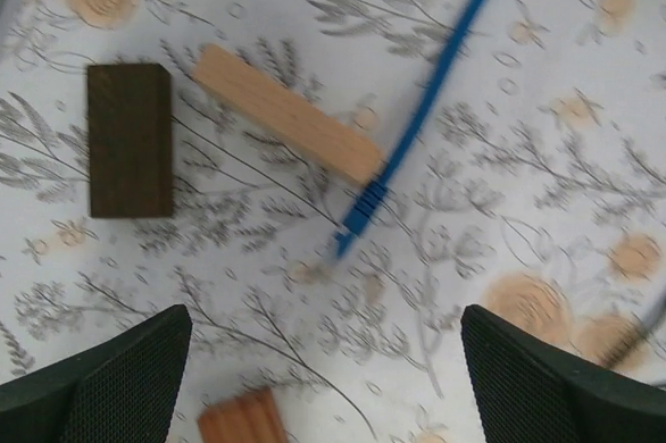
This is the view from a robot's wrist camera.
Question: If the light wooden block @ (254, 94) should be pushed toward the dark wooden block @ (130, 86), do the fingers go on its right or left side in the camera image?
a) right b) left
Answer: a)

Question: If an object at the centre and the dark wooden block @ (130, 86) were listed from left to right, would the dark wooden block @ (130, 86) be listed after or before the centre object?
a) before b) after
Answer: a)

